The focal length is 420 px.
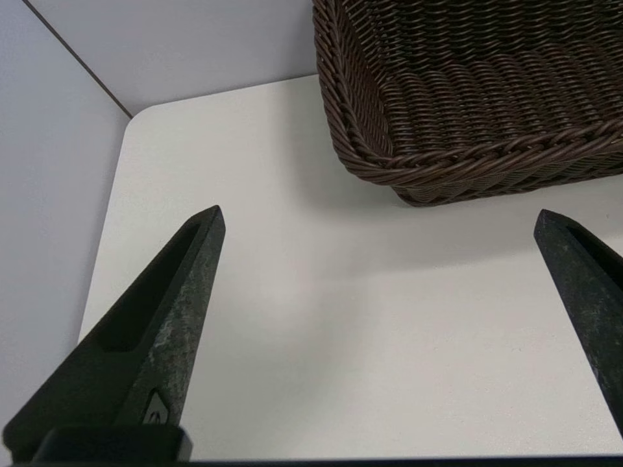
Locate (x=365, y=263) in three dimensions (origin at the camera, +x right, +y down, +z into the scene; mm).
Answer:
(40, 22, 305)

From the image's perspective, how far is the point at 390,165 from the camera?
218 millimetres

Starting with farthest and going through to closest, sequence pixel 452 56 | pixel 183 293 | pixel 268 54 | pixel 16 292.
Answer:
pixel 268 54 → pixel 452 56 → pixel 16 292 → pixel 183 293

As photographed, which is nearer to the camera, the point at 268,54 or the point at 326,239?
the point at 326,239

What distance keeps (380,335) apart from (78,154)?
0.297 m

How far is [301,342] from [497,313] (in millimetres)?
133

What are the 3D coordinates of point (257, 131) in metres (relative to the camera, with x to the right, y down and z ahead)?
(-0.049, -0.093, 0.389)

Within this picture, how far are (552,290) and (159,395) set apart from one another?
10.33 inches

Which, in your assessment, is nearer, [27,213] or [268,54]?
[27,213]

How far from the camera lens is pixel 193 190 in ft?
1.234

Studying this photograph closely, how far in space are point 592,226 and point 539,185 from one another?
0.045 m

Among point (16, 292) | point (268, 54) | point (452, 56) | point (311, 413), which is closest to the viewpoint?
point (311, 413)

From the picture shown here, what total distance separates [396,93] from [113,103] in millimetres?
279

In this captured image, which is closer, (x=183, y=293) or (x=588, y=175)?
(x=183, y=293)

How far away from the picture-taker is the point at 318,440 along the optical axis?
10.27 inches

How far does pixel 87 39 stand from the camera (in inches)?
14.73

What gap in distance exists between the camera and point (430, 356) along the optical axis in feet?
0.869

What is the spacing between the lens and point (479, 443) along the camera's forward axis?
236 millimetres

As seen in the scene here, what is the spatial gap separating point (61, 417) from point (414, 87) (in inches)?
13.93

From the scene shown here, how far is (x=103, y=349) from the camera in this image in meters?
0.075

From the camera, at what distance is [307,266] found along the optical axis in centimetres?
31.6

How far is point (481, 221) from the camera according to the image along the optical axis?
296mm

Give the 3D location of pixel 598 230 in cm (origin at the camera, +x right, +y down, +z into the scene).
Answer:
(19.9, -0.2, 27.2)
